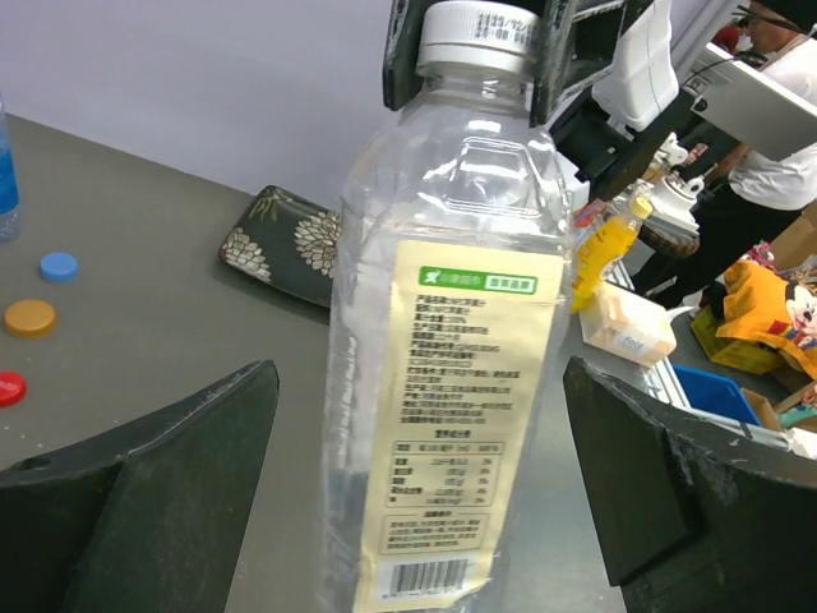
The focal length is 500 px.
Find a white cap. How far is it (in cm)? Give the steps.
Pixel: (492, 35)
Edge pixels: (422, 36), (535, 37)
Span in the image = sqrt((535 - 422)**2 + (37 - 36)**2) = 113 px
Physical span ~ 3.4 cm
Distance = focal length * physical span / span in the image = 500 * 3.4 / 113 = 15.0 cm
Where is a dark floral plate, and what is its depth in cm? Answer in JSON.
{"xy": [282, 243], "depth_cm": 68.3}
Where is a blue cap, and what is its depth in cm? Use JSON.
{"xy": [58, 267], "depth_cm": 51.6}
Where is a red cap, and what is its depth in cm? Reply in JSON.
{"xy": [13, 383], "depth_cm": 42.3}
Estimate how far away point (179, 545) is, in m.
0.09
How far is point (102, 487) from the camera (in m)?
0.07
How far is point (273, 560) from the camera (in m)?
0.43
